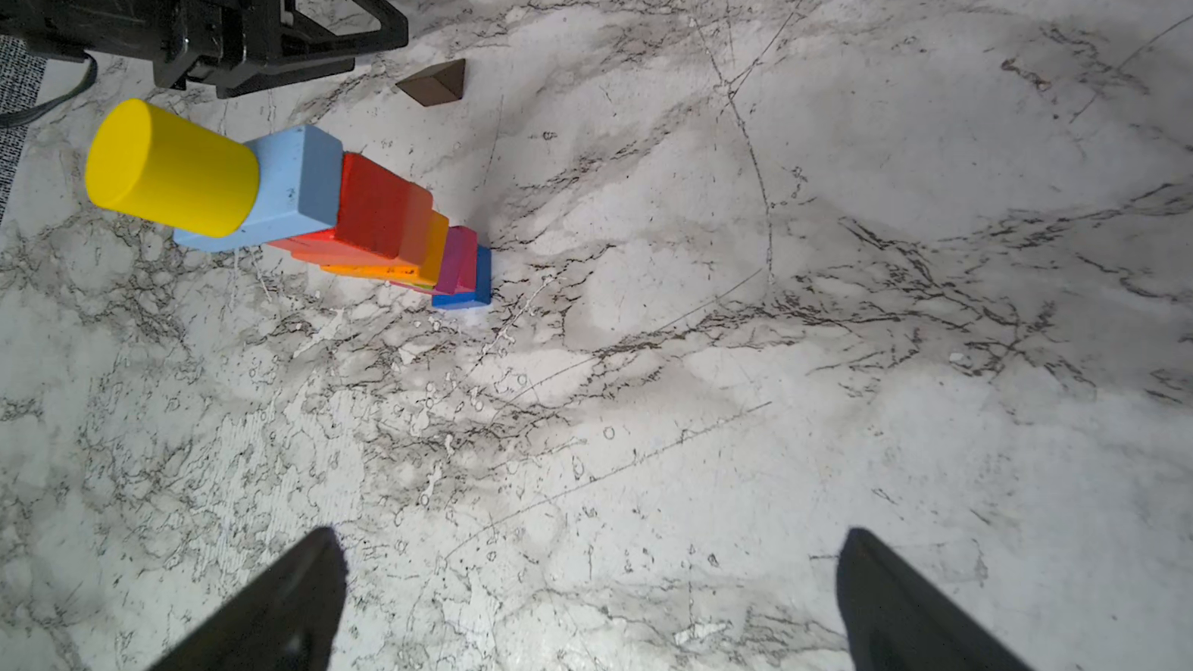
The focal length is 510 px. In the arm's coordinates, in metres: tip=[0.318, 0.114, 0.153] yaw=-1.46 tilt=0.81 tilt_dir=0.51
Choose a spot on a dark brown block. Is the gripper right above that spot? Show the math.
Dark brown block: pixel (434, 84)
Going straight down, the gripper lands at: (712, 478)
Error right in the picture: about -0.145 m
Error up in the picture: about 0.205 m
Picture right, in the arm's axes = (cos(yaw), sin(yaw)) = (cos(-1.46), sin(-1.46)) = (0.111, -0.994)
Picture up, in the arm's axes = (-sin(yaw), cos(yaw)) = (0.994, 0.111)
Move = error right * picture right + error up * picture up = -0.145 * (0.111, -0.994) + 0.205 * (0.994, 0.111) = (0.188, 0.167) m
Goal = tip + move = (0.318, 0.114) + (0.188, 0.167) = (0.506, 0.281) m
Length of the move = sqrt(0.188^2 + 0.167^2) = 0.251 m
Lined up (within 0.02 m)? 0.251 >= 0.02, so no
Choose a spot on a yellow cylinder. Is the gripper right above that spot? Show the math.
Yellow cylinder: pixel (167, 172)
Going straight down, the gripper lands at: (712, 478)
Error right in the picture: about -0.115 m
Error up in the picture: about 0.086 m
Picture right, in the arm's axes = (cos(yaw), sin(yaw)) = (cos(-1.46), sin(-1.46)) = (0.111, -0.994)
Picture up, in the arm's axes = (-sin(yaw), cos(yaw)) = (0.994, 0.111)
Move = error right * picture right + error up * picture up = -0.115 * (0.111, -0.994) + 0.086 * (0.994, 0.111) = (0.073, 0.124) m
Goal = tip + move = (0.318, 0.114) + (0.073, 0.124) = (0.391, 0.238) m
Length of the move = sqrt(0.073^2 + 0.124^2) = 0.144 m
Lined up (within 0.02 m)? 0.144 >= 0.02, so no
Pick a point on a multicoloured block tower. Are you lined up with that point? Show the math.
Multicoloured block tower: pixel (282, 191)
Going straight down, the gripper lands at: (712, 478)
Error right in the picture: about -0.102 m
Error up in the picture: about 0.088 m
Picture right, in the arm's axes = (cos(yaw), sin(yaw)) = (cos(-1.46), sin(-1.46)) = (0.111, -0.994)
Picture up, in the arm's axes = (-sin(yaw), cos(yaw)) = (0.994, 0.111)
Move = error right * picture right + error up * picture up = -0.102 * (0.111, -0.994) + 0.088 * (0.994, 0.111) = (0.076, 0.111) m
Goal = tip + move = (0.318, 0.114) + (0.076, 0.111) = (0.394, 0.225) m
Length of the move = sqrt(0.076^2 + 0.111^2) = 0.135 m
Lined up (within 0.02 m)? 0.135 >= 0.02, so no
